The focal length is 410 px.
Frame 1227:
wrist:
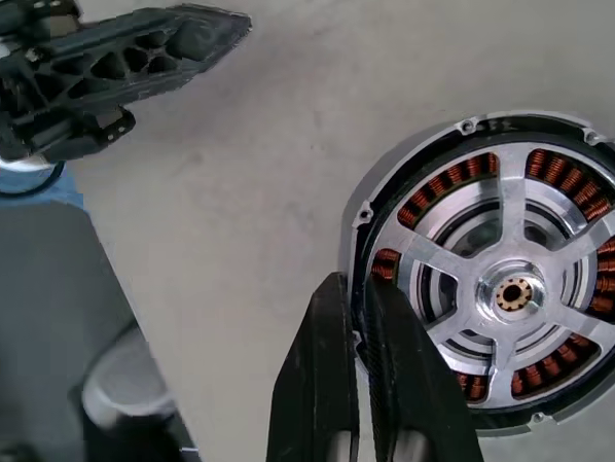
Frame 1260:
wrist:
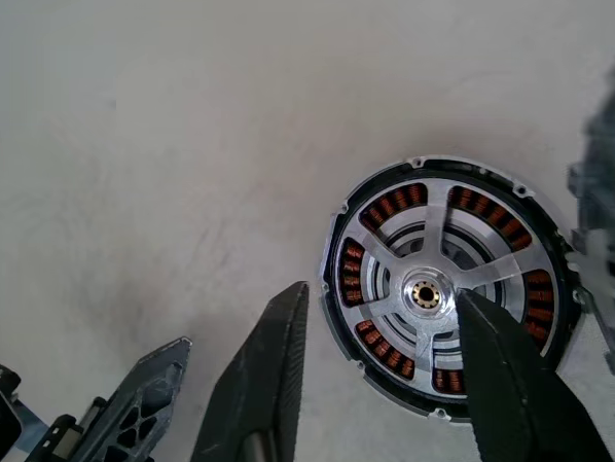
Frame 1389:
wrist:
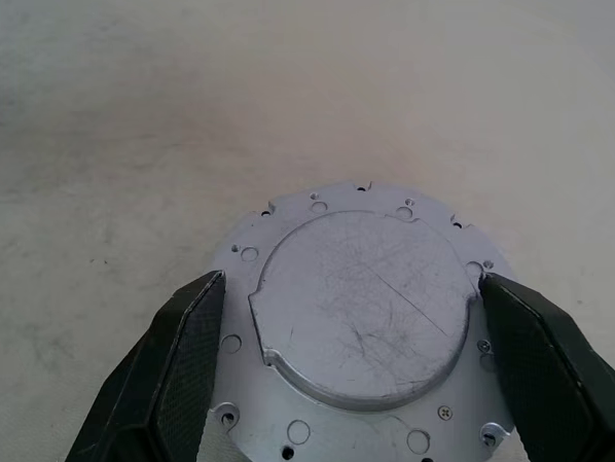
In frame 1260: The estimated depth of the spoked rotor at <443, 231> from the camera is 13.5 centimetres.
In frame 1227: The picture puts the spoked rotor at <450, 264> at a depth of 9.2 centimetres.
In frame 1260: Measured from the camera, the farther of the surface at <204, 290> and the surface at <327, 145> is the surface at <204, 290>.
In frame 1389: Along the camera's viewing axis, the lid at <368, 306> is 9.6 centimetres out.
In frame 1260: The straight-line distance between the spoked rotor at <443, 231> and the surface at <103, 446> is 16.2 centimetres.
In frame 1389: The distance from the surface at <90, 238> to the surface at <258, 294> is 9.2 centimetres.
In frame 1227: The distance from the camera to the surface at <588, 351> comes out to 9.7 centimetres.
